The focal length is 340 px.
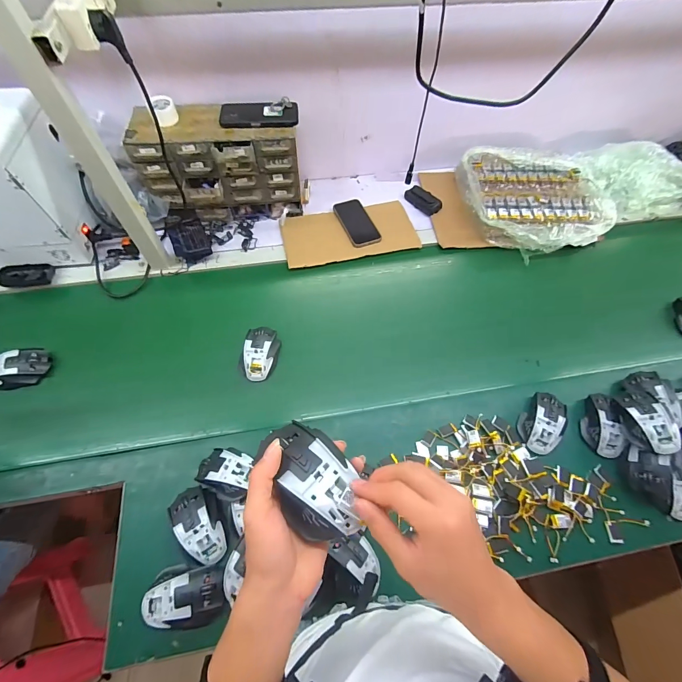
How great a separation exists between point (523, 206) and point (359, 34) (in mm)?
538

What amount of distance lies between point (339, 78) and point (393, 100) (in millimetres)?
141

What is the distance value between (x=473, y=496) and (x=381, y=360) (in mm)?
363

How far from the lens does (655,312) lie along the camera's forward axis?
0.830 meters

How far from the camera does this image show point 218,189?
774 mm

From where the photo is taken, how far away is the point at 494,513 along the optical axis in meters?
0.561

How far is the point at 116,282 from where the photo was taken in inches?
30.85

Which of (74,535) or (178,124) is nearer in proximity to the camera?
(178,124)

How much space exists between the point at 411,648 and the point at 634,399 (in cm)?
58.9

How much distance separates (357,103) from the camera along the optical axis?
0.834 m

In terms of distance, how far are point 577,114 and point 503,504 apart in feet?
3.667

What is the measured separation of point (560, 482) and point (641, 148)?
1.025 m

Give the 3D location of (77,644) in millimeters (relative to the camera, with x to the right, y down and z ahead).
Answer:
(-739, 850, 945)

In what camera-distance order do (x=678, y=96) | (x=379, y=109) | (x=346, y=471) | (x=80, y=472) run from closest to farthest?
(x=346, y=471)
(x=80, y=472)
(x=379, y=109)
(x=678, y=96)

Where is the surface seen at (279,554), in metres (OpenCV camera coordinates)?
(-0.049, 0.170, 0.268)

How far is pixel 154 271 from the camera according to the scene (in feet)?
2.632

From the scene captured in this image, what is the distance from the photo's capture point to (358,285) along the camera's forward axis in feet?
2.671

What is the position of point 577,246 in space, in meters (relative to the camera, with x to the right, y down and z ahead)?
(0.622, -0.249, 0.888)

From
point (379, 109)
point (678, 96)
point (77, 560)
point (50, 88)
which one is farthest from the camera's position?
point (77, 560)

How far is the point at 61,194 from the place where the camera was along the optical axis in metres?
0.719

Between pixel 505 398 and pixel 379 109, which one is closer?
pixel 505 398

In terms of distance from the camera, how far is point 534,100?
0.955 meters

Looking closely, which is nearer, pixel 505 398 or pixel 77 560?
pixel 505 398
